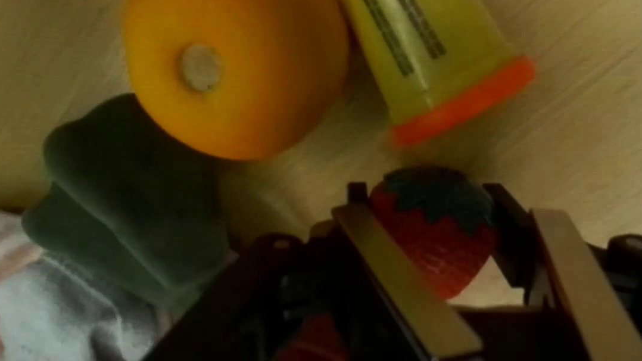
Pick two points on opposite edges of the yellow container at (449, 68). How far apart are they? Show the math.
Actual size: about 3.8 cm
Edge pixels: (369, 65), (481, 3)
Size in the image = sqrt((481 - 369)^2 + (65 - 3)^2) = 128 px
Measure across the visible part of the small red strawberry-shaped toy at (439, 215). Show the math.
Actual size: about 4.2 cm
Edge pixels: (401, 169), (481, 266)
Size in the image = sqrt((481 - 401)^2 + (266 - 169)^2) = 126 px
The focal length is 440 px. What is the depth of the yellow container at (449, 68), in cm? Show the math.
Distance from the camera = focal length * actual size / size in the image = 440 * 3.8 / 128 = 13.1 cm
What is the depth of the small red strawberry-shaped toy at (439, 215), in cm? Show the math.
Distance from the camera = focal length * actual size / size in the image = 440 * 4.2 / 126 = 14.7 cm
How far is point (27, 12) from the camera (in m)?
0.196
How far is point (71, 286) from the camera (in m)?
0.186
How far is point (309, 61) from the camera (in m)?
0.127
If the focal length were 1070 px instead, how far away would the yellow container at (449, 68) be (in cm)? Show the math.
Distance from the camera = focal length * actual size / size in the image = 1070 * 3.8 / 128 = 31.8 cm
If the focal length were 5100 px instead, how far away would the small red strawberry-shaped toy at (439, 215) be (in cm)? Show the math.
Distance from the camera = focal length * actual size / size in the image = 5100 * 4.2 / 126 = 170.0 cm
